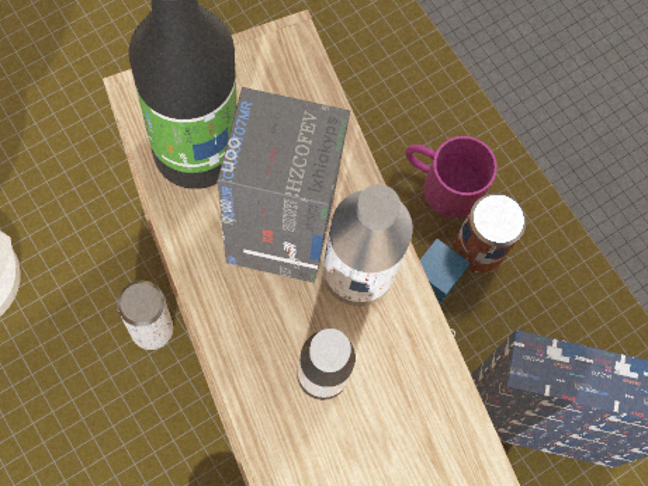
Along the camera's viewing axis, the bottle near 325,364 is 0.80 m out.
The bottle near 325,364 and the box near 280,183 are 0.15 m apart.
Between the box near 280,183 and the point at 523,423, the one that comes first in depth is the box near 280,183.
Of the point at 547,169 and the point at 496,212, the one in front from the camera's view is the point at 496,212.
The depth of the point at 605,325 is 1.37 m.
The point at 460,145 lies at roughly 1.37 m from the camera.
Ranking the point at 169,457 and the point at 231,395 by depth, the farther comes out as the point at 169,457.
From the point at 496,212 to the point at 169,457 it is 0.48 m.
